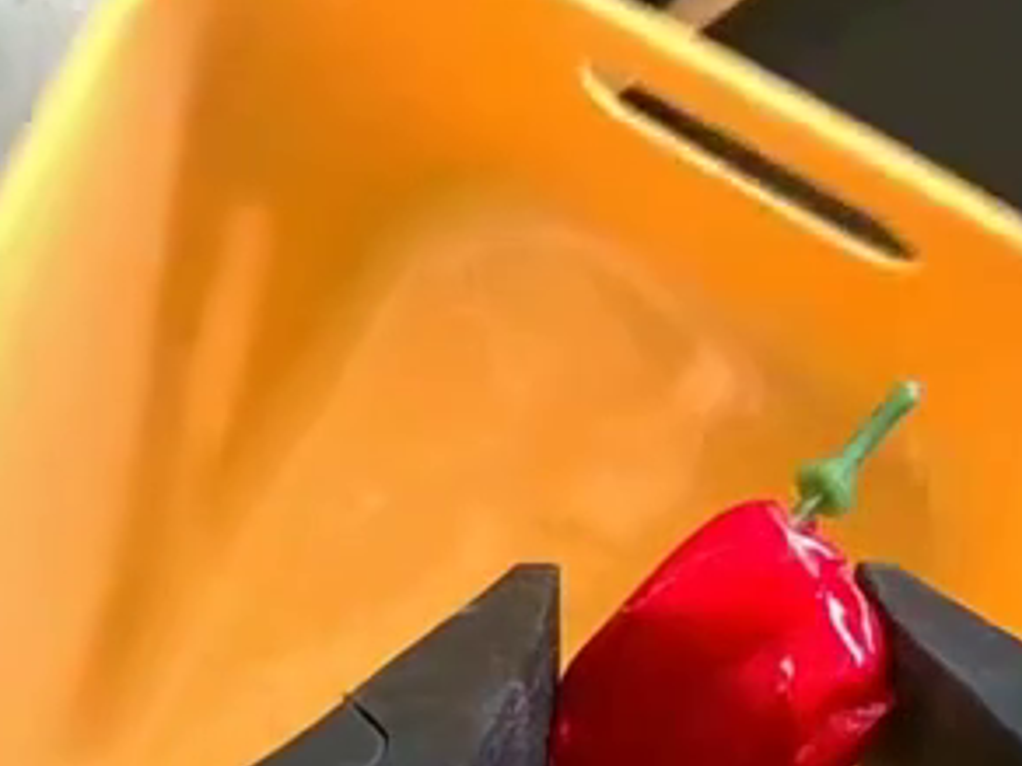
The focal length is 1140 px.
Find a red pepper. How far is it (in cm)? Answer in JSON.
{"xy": [722, 694], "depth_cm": 9.5}
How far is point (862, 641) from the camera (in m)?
0.09
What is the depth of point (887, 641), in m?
0.09
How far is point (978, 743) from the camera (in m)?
0.08
